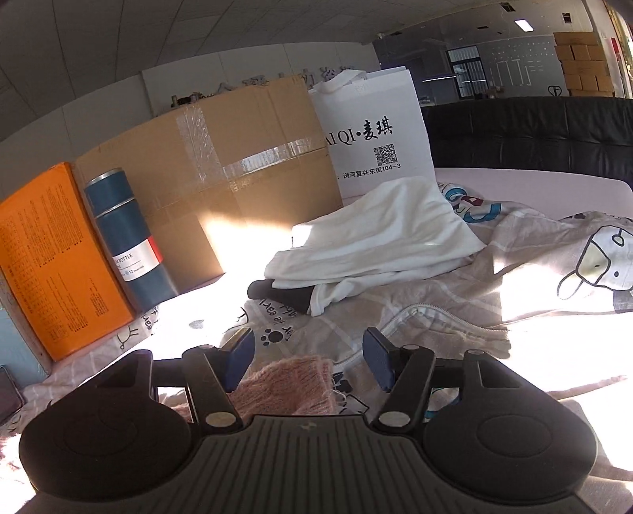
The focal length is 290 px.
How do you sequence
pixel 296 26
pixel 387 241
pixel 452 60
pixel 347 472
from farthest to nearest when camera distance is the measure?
pixel 452 60, pixel 296 26, pixel 387 241, pixel 347 472

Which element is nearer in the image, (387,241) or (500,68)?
(387,241)

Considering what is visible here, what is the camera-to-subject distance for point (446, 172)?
64.7 cm

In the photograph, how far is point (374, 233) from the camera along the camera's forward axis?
1.160 feet

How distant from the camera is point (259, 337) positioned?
263mm

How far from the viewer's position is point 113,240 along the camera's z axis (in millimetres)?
325

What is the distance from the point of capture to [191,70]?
3.255 m

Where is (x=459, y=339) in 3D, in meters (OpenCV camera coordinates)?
(0.108, 0.054, 0.184)

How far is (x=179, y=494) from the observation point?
1.37 inches

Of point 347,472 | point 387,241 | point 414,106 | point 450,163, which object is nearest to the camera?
point 347,472

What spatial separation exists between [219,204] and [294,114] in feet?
0.632

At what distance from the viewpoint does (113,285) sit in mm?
391

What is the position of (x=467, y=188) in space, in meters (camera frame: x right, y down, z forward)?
(0.243, -0.112, 0.389)

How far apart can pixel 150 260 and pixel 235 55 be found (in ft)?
14.832

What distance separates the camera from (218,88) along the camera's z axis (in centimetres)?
354.3

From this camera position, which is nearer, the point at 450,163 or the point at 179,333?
the point at 179,333

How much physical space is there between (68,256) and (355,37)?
5.903m

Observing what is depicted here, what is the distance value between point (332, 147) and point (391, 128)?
12.8 centimetres

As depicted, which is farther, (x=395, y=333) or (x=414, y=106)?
(x=414, y=106)

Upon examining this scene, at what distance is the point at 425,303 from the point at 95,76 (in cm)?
400.9

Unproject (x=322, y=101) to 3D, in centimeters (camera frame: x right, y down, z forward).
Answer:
(3.1, -31.1, 50.9)

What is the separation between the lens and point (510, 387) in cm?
6.3

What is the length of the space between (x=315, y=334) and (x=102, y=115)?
4.162 metres
